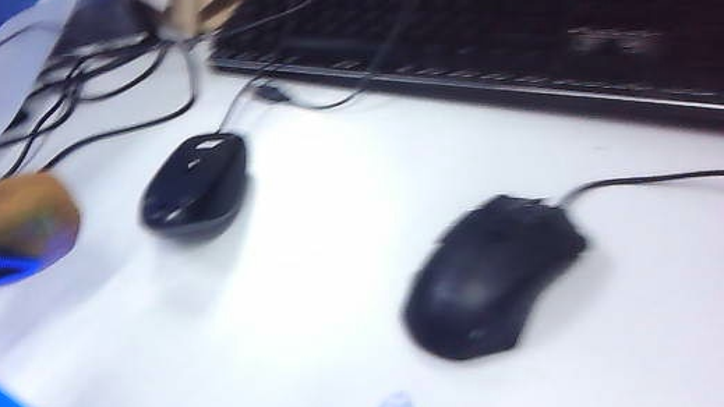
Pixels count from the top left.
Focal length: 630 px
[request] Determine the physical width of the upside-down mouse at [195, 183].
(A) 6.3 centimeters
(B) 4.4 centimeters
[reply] A
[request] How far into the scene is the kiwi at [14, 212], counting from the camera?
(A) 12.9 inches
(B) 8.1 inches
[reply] A
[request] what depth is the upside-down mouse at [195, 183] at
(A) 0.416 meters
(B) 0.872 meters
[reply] A
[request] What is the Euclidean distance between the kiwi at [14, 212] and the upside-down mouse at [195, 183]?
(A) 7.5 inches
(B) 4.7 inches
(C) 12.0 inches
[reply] B
